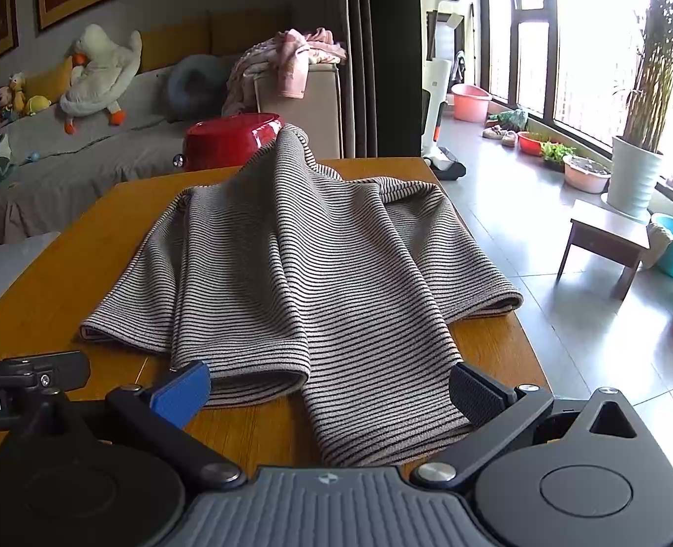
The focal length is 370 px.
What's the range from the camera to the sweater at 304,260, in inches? Around 10.6 in.
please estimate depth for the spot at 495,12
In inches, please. Around 112.8 in.
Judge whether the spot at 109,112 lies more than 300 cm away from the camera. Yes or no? No.
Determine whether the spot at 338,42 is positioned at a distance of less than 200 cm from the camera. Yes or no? Yes.
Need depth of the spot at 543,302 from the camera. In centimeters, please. Around 108.1 cm.
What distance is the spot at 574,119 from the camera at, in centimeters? Around 223.7 cm.
